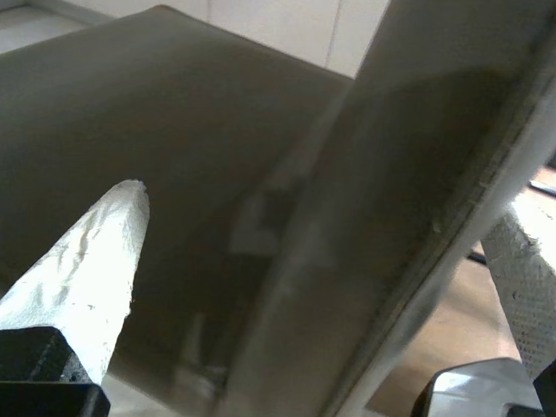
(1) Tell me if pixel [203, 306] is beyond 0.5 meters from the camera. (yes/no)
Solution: no
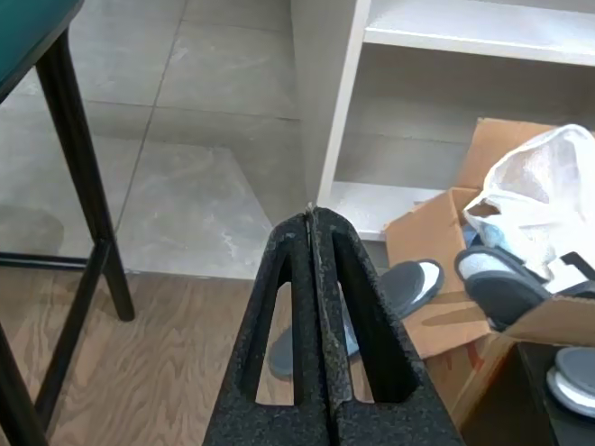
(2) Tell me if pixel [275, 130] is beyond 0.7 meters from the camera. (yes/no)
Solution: yes
